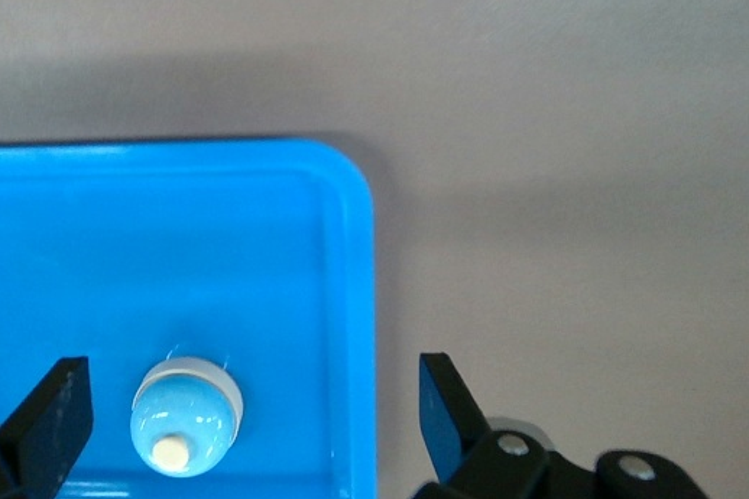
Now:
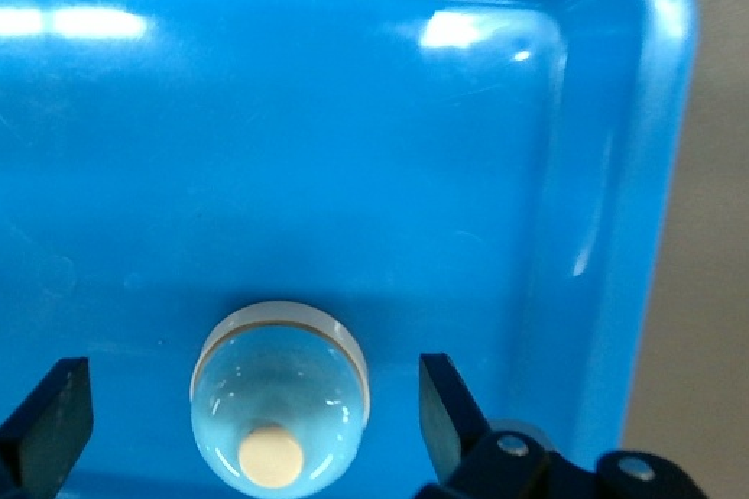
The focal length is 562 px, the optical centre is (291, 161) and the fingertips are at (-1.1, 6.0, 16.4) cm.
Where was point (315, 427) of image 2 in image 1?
[200, 433]
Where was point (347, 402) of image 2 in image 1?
[221, 417]
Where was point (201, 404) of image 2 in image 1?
[135, 421]
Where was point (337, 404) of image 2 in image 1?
[214, 419]
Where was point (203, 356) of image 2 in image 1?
[138, 391]
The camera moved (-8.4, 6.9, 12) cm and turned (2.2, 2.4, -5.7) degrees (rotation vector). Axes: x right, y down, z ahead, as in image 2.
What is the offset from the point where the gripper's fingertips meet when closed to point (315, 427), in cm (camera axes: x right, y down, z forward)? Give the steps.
Match in image 1: (200, 433)
Lens distortion: small
Corrected for the turn = (200, 433) rotated by (-2.2, -2.4, 5.7) degrees = (145, 451)
Parallax in x = 145 − 315 = -170 px
Pixels from centre = 145 − 291 = -146 px
Depth = (focal length × move right − pixels from centre × move ahead) / parallax = (562 × (-8.4) − (-146) × 12) / (-170) = (-4720.8 − (-1752)) / (-170) = -2968.8 / (-170) = 17.5 cm
Right of the camera = (x − centre x) × depth / focal length = (315 − 291) × 17.5 / 562 = 0.7 cm
Down from the camera = (y − centre y) × depth / focal length = (427 − 161) × 17.5 / 562 = 8.3 cm
Offset = (right, down, depth) − fingertips = (0.7, 8.3, 17.5) − (-1.1, 6.0, 16.4) = (1.8, 2.3, 1.1) cm
Would closing now pinch that exact spot? no
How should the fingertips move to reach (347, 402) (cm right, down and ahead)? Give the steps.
Match in image 1: (221, 417)
Lens distortion: small
Corrected for the turn = (221, 417) rotated by (-2.2, -2.4, 5.7) degrees = (169, 436)
Parallax in x = 169 − 347 = -178 px
Pixels from centre = 169 − 291 = -122 px
Depth = (focal length × move right − pixels from centre × move ahead) / parallax = (562 × (-8.4) − (-122) × 12) / (-178) = (-4720.8 − (-1464)) / (-178) = -3256.8 / (-178) = 18.3 cm
Right of the camera = (x − centre x) × depth / focal length = (347 − 291) × 18.3 / 562 = 1.8 cm
Down from the camera = (y − centre y) × depth / focal length = (402 − 161) × 18.3 / 562 = 7.8 cm
Offset = (right, down, depth) − fingertips = (1.8, 7.8, 18.3) − (-1.1, 6.0, 16.4) = (2.9, 1.8, 1.9) cm
Would closing now pinch that exact spot? no
